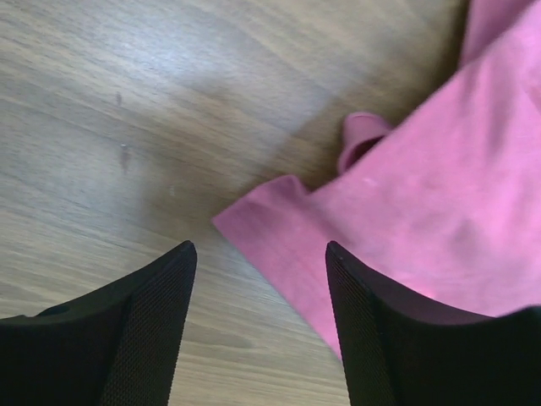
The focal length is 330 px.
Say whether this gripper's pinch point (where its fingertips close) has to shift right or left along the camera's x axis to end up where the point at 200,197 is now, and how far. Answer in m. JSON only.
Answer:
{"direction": "left", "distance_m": 0.030}

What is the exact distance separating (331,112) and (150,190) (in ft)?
0.324

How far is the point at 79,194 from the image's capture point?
0.503ft

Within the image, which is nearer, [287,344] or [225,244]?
[225,244]

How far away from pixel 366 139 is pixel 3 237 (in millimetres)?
169

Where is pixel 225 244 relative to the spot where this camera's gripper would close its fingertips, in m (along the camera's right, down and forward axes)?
(-0.019, 0.001, 0.027)

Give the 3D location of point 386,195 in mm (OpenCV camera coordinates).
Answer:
(48, -5, 139)

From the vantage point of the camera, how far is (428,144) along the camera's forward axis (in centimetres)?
13.3

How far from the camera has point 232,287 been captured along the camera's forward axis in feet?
0.606

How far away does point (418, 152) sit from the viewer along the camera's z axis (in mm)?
132

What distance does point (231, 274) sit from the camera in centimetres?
18.2

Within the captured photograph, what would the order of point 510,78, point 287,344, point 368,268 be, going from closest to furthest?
1. point 368,268
2. point 510,78
3. point 287,344

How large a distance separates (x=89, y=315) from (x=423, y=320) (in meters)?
0.068

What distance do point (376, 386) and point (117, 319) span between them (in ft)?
0.211

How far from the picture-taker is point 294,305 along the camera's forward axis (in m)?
0.196

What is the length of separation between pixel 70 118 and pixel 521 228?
0.206 m

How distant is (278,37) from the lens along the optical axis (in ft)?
0.502

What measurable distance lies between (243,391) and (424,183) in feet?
0.545

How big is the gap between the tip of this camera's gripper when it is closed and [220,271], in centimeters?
4.1

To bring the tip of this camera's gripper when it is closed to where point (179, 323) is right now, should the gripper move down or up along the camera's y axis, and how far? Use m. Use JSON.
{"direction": "down", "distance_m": 0.026}

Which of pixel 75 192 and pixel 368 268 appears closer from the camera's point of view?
pixel 368 268

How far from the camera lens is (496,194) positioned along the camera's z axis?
0.469 feet

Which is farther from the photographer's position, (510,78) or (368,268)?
(510,78)

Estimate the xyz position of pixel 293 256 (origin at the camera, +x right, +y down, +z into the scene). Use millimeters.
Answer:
(12, 28, 186)

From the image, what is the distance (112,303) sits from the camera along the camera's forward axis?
8.0 centimetres

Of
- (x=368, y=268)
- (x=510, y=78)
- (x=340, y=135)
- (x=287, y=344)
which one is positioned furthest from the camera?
(x=287, y=344)

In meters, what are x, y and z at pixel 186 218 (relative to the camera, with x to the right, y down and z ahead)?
(-0.044, 0.006, 0.168)
